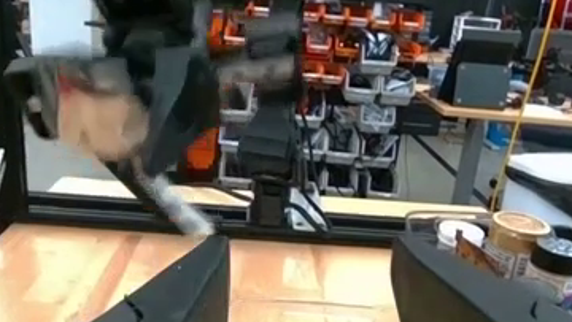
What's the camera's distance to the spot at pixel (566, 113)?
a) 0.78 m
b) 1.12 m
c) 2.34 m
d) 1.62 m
c
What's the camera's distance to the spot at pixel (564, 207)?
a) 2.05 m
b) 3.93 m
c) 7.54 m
a
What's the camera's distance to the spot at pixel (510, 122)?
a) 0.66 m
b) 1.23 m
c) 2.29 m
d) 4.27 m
c
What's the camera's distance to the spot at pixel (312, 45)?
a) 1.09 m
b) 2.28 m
b
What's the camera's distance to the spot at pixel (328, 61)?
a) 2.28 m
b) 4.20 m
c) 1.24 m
a
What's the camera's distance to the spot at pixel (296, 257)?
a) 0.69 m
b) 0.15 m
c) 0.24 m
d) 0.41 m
a
